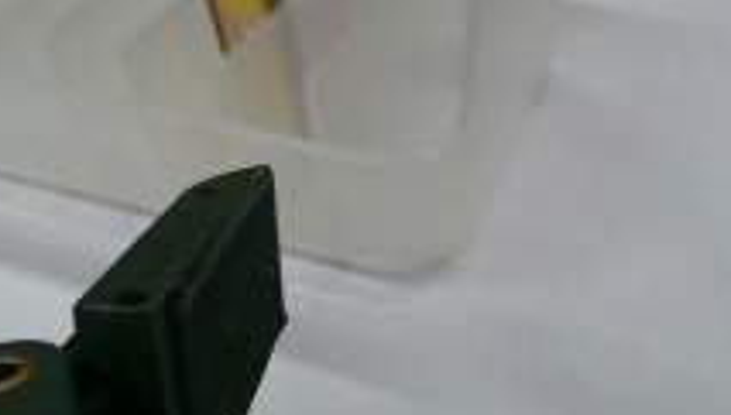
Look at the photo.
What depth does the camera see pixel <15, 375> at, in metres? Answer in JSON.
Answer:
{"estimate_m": 0.072}
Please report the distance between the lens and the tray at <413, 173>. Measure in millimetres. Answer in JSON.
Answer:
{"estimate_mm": 176}
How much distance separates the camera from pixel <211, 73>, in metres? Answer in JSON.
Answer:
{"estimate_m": 0.224}
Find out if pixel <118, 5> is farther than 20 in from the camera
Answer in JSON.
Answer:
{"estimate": false}
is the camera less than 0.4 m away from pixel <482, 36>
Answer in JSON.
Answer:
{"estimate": true}
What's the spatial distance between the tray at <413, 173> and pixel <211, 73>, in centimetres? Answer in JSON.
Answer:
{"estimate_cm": 8.0}
